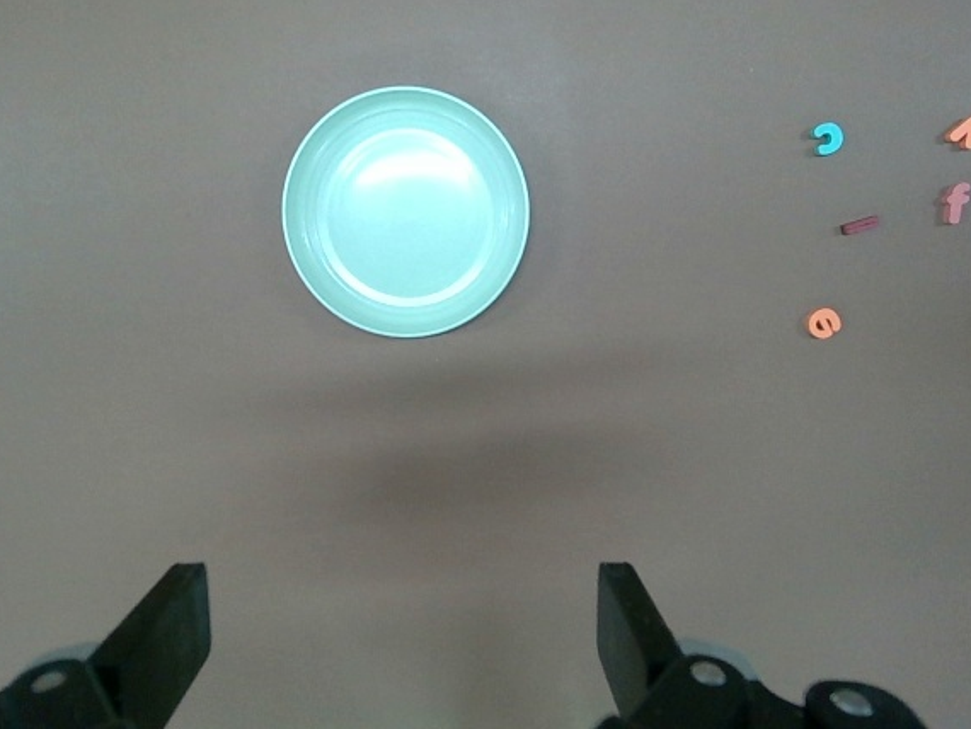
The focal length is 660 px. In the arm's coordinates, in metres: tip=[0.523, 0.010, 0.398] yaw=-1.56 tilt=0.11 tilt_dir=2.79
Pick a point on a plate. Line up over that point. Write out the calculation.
Plate: pixel (404, 196)
Where the gripper would land: (451, 315)
Gap right in the picture ≈ -0.037 m
Gap up in the picture ≈ 0.096 m
Picture right, in the arm's axes = (cos(yaw), sin(yaw)) = (cos(-1.56), sin(-1.56)) = (0.011, -1.000)
Picture up, in the arm's axes = (-sin(yaw), cos(yaw)) = (1.000, 0.011)
Move = gap right × picture right + gap up × picture up = -0.037 × (0.011, -1.000) + 0.096 × (1.000, 0.011) = (0.096, 0.038) m
New position = tip + move = (0.523, 0.010) + (0.096, 0.038) = (0.619, 0.048) m
Distance to move = √(0.096² + 0.038²) = 0.103 m
Already lined up (within 0.02 m)? 0.103 ≥ 0.02, so no
